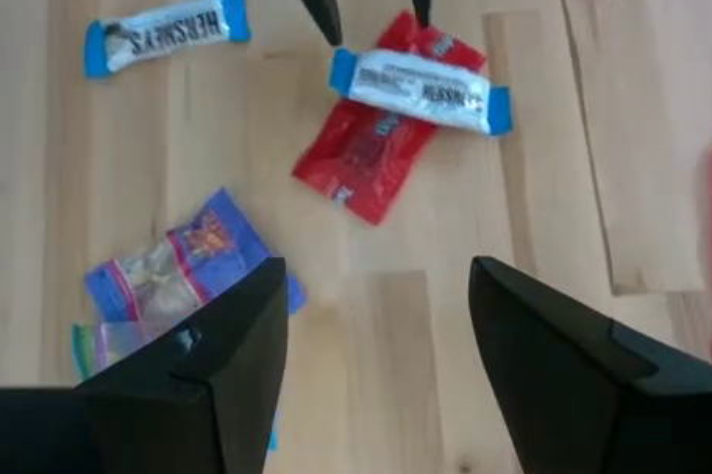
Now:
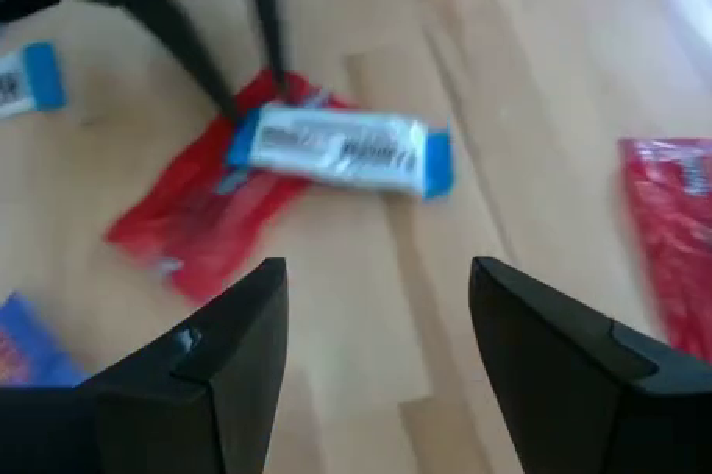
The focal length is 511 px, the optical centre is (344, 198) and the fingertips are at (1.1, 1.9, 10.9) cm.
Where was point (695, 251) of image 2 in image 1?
out of view
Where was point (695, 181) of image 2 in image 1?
out of view
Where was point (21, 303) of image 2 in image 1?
[228, 195]
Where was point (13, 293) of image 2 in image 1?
[222, 188]
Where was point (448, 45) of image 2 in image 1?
[579, 12]
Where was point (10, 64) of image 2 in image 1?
[212, 2]
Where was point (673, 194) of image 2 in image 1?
out of view
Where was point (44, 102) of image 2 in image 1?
[235, 35]
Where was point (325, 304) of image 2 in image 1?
[449, 227]
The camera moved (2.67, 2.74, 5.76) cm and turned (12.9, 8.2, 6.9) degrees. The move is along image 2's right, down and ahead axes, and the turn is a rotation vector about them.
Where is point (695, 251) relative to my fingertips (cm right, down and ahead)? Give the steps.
In image 1: out of view, so can't triangulate
Depth by eye: about 19.6 cm
Right of the camera: about 13.6 cm
Down from the camera: about 2.1 cm
From the fingertips = (right, down, depth) - fingertips = (13.6, 2.1, 19.6) - (1.1, 1.9, 10.9) = (12.5, 0.2, 8.7) cm
Is that point where the fingertips would close? no
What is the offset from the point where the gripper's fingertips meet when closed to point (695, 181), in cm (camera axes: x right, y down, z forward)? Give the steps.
In image 1: out of view, so can't triangulate
Depth by eye: about 20.9 cm
Right of the camera = (x - centre x) * depth / focal length = (695 - 344) * 20.9 / 511 = 14.4 cm
Down from the camera = (y - centre y) * depth / focal length = (181 - 198) * 20.9 / 511 = -0.7 cm
From the fingertips = (right, down, depth) - fingertips = (14.4, -0.7, 20.9) - (1.1, 1.9, 10.9) = (13.3, -2.6, 10.0) cm
Is that point where the fingertips would close? no
